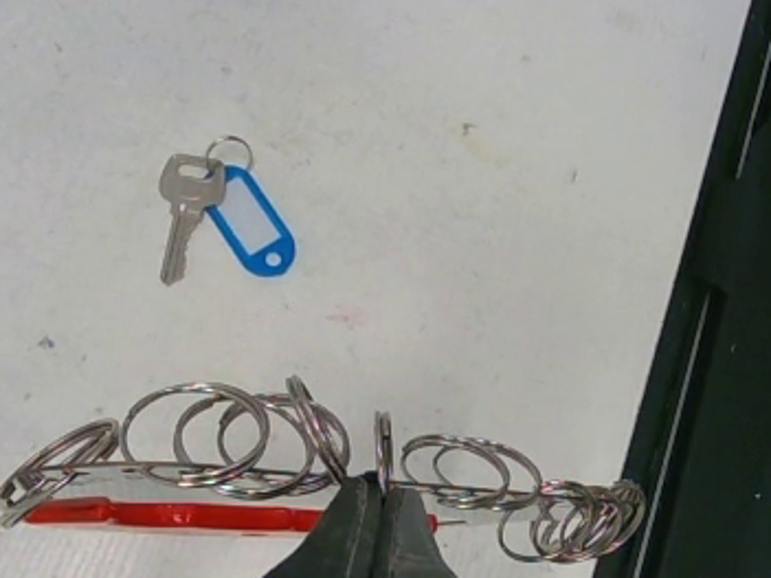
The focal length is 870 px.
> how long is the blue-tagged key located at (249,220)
I'd put the blue-tagged key located at (249,220) at 40 mm.
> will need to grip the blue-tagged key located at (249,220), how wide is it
Looks like 22 mm.
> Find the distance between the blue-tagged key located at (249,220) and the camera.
It's 334 mm away.
